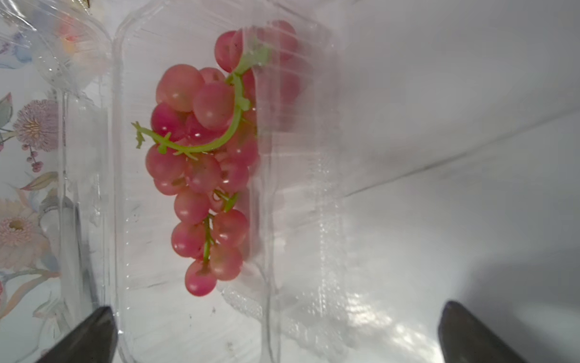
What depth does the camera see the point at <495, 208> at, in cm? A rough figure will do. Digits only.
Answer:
10
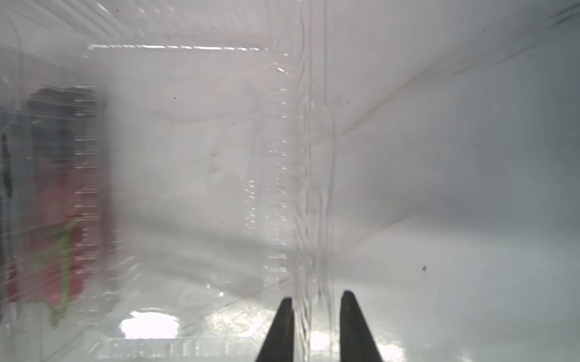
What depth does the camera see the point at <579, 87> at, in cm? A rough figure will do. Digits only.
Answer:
11
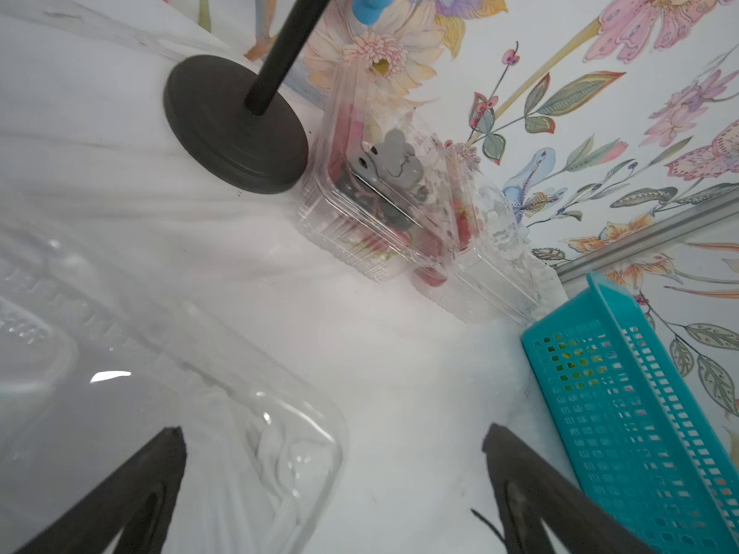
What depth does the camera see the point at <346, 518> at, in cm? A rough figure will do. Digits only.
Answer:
17
